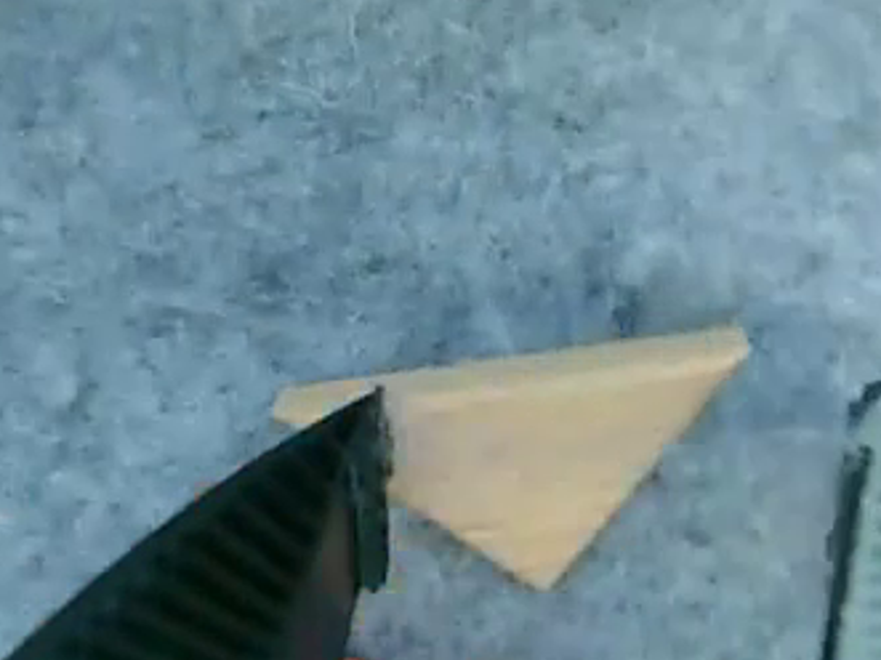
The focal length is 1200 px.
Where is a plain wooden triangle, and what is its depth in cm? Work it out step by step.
Pixel: (523, 448)
Edge pixels: (508, 358), (540, 590)
Size in the image = √((540 - 508)² + (590 - 358)²) = 234 px
Physical size ≈ 2.5 cm
Distance from the camera = focal length × physical size / size in the image = 1200 × 2.5 / 234 = 12.8 cm
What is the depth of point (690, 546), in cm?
13.2
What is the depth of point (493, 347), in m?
0.127
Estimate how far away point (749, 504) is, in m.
0.130
